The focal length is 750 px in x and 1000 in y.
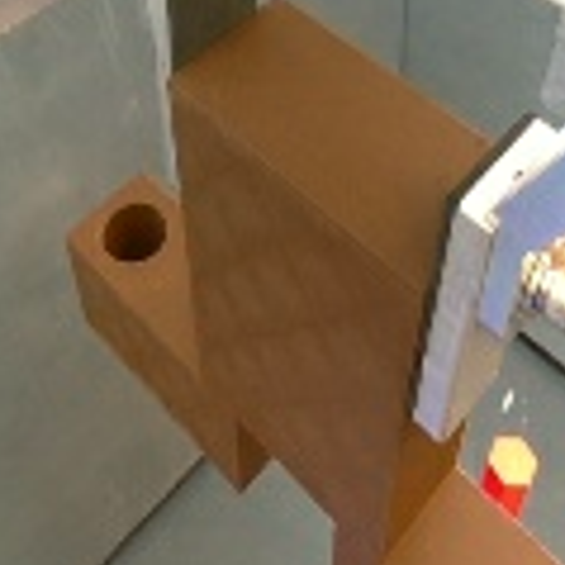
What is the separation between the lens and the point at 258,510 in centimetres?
43.2

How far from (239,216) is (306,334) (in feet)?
0.07

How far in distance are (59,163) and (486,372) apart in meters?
0.31

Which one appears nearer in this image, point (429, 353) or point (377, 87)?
point (429, 353)

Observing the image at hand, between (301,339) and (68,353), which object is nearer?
(301,339)

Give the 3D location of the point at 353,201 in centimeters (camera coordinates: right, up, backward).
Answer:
(1.3, 1.1, -13.6)

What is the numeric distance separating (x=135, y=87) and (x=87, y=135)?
0.04m

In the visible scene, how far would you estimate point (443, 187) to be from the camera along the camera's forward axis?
13.7 centimetres

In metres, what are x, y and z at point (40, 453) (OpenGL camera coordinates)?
(-0.127, -0.067, -0.384)

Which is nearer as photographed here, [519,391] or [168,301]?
[168,301]

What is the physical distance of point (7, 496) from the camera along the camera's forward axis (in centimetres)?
37.2

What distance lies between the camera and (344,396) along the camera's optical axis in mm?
156

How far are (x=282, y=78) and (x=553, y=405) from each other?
1.254 feet

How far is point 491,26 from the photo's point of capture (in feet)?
1.74

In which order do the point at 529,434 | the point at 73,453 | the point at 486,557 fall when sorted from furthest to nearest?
the point at 529,434
the point at 73,453
the point at 486,557

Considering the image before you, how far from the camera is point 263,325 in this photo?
16.8 cm

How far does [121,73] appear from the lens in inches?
16.84

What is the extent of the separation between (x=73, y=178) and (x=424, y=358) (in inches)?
12.15

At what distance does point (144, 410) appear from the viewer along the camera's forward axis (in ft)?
1.38

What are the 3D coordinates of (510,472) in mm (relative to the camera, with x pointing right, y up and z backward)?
(103, -64, -331)

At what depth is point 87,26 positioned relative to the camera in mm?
418

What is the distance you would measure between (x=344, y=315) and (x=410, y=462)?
0.110 ft

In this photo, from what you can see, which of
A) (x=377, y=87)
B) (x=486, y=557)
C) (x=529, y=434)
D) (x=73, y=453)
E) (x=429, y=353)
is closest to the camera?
(x=429, y=353)
